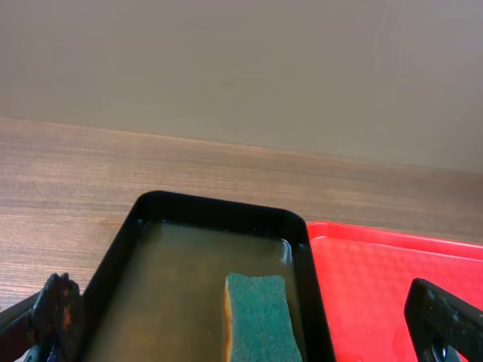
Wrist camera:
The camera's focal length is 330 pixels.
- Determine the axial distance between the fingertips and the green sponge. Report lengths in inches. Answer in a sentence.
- In the gripper's forward direction, the gap from the tips to the green sponge measures 3.7in.
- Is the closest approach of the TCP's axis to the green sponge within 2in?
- No
